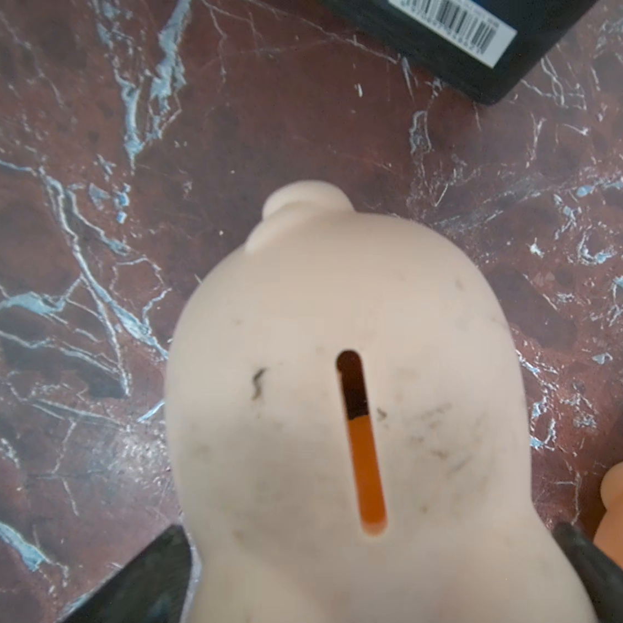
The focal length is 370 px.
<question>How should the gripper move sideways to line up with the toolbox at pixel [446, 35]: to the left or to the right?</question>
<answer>Right.</answer>
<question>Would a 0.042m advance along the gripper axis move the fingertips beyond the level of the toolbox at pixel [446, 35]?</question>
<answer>Nope.</answer>
